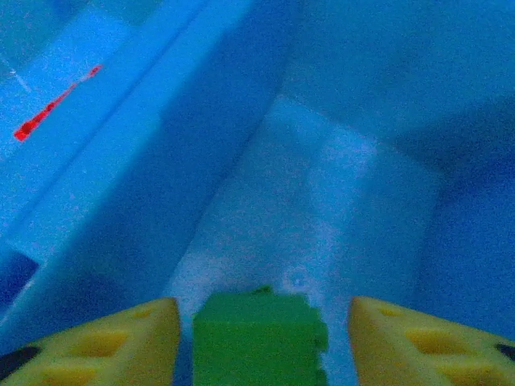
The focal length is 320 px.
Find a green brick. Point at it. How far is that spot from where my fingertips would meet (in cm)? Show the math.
Where the fingertips would meet: at (263, 313), depth ≈ 9.3 cm
Green brick: at (258, 346), depth ≈ 9.1 cm
Ahead = object depth - fingertip depth = 9.1 - 9.3 = -0.2 cm
Right of the fingertips ≈ -0.1 cm
Down from the fingertips ≈ 0.9 cm
Total distance = √(ahead² + right² + down²) = √((-0.2)² + (-0.1)² + 0.9²) = 0.9 cm
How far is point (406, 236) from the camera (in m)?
0.19
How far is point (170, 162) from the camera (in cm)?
9.9
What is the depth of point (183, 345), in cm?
15.4
